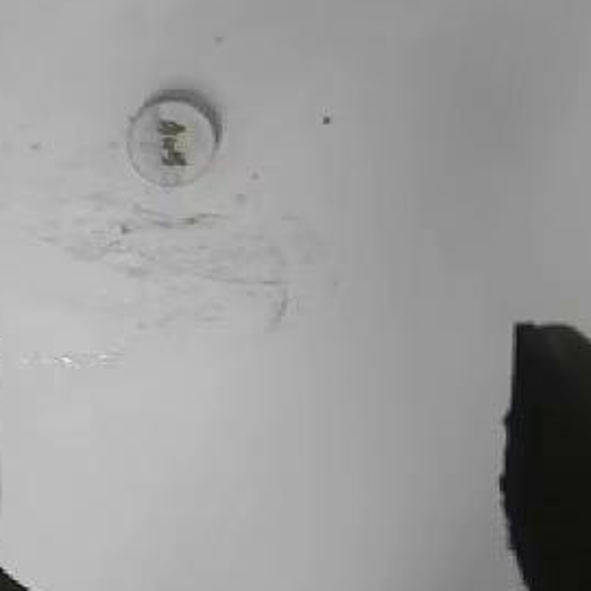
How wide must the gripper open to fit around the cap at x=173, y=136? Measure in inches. I'd estimate 1.2 in.
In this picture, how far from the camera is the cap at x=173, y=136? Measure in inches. Somewhere near 14.2 in.
